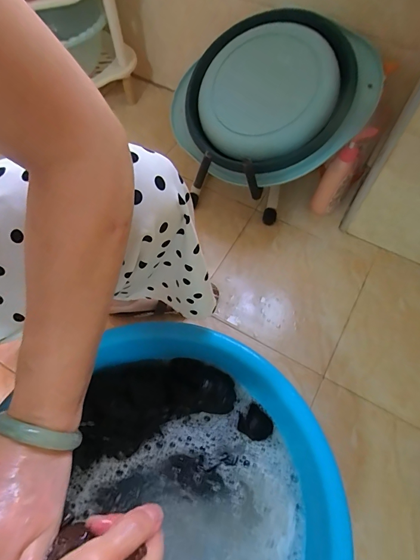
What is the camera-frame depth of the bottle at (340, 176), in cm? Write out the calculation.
Opposite edges: (368, 126), (316, 214)
Actual span across the line of sight ≈ 22.5 cm
Span in the image = √((368 - 316)² + (214 - 126)²) = 102 px
Focal length ≈ 340 px
Depth = focal length · actual span / span in the image = 340 · 22.5 / 102 = 75.0 cm
